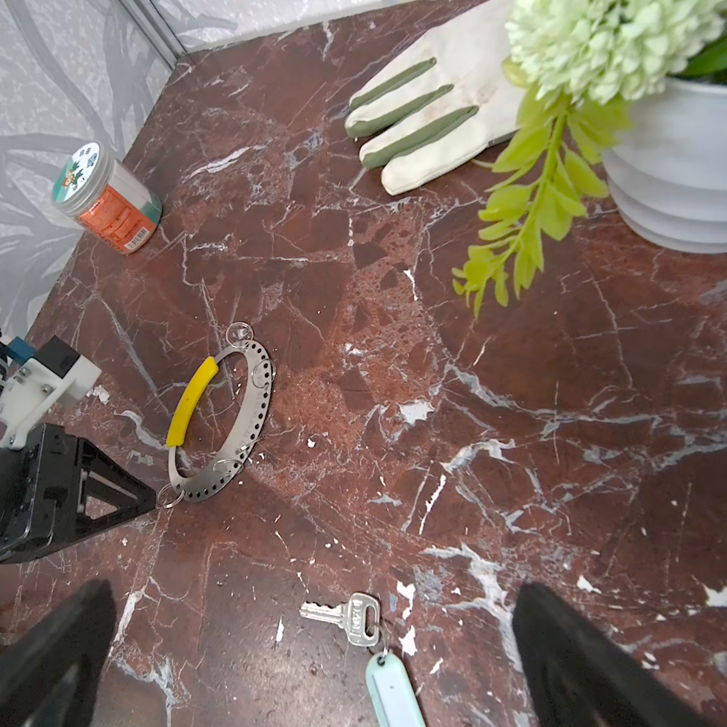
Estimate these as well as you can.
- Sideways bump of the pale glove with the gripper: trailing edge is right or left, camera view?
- left
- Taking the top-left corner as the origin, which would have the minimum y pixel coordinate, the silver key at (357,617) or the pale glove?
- the pale glove
